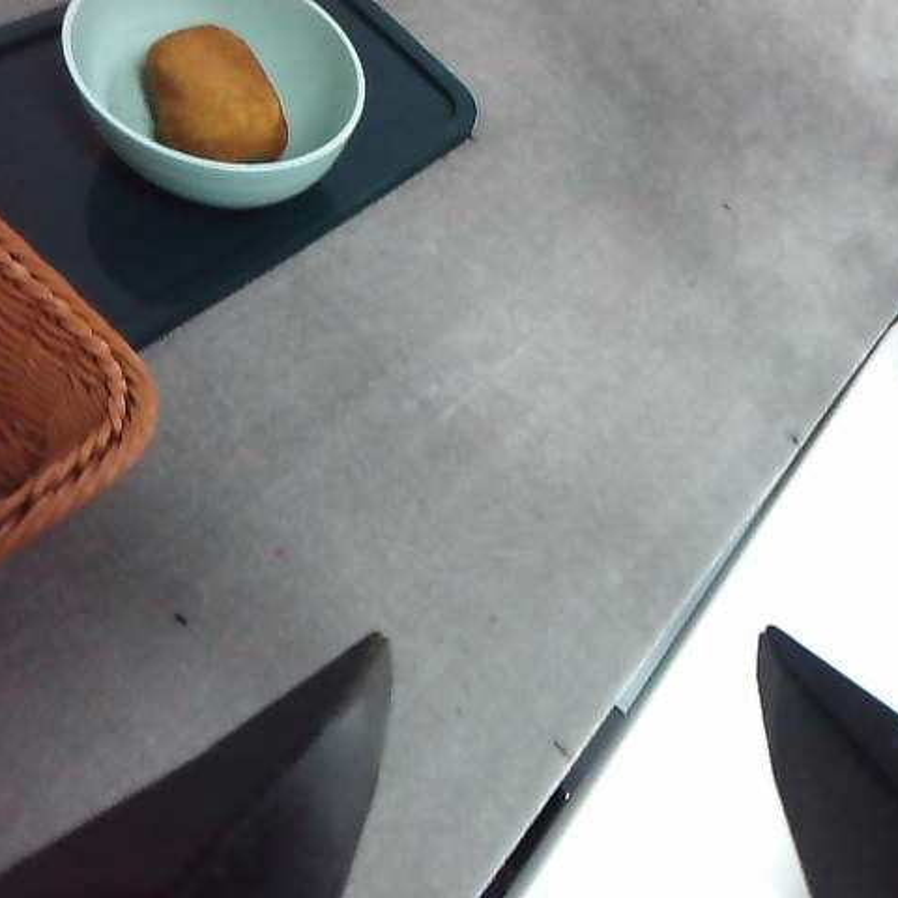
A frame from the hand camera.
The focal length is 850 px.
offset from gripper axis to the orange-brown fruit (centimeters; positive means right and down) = (-15.8, -8.8)
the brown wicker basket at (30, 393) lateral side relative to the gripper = left
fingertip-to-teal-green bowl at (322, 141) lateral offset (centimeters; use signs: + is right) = -12.2
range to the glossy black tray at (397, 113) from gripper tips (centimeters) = 42.0
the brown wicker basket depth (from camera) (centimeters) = 31.3
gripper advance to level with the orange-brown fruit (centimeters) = 29.9
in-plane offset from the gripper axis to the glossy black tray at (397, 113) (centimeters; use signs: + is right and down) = (-10.0, -8.1)
